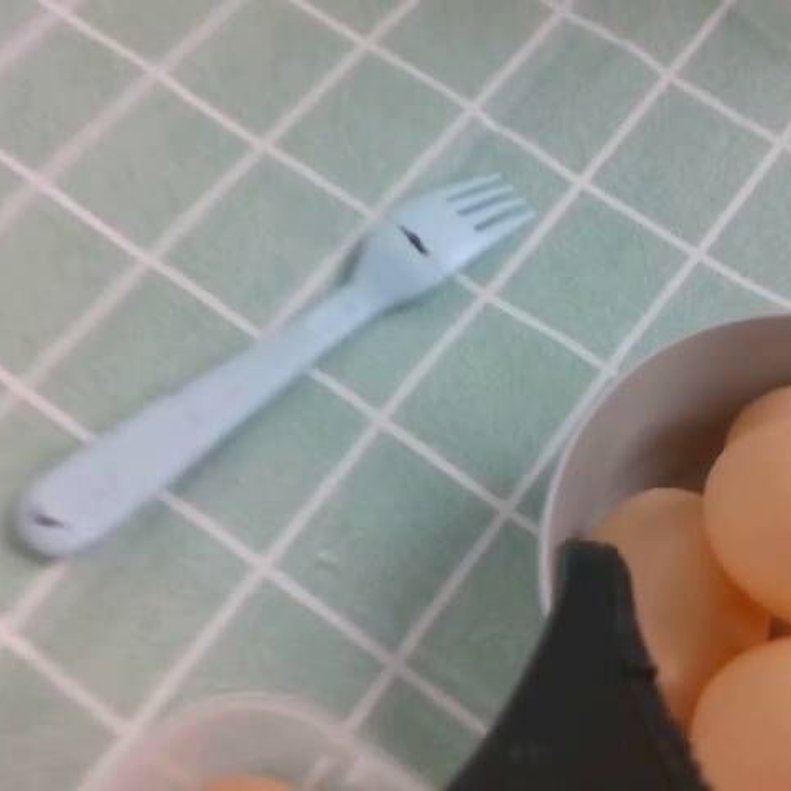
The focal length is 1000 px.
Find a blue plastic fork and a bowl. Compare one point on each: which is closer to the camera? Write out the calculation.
Blue plastic fork: at (437, 231), depth: about 27.6 cm
Bowl: at (279, 737), depth: about 23.0 cm
Compare the depths: 23.0 < 27.6
Closer: bowl
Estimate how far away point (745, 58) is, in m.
0.32
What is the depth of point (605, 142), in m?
0.31
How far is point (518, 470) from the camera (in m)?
0.26
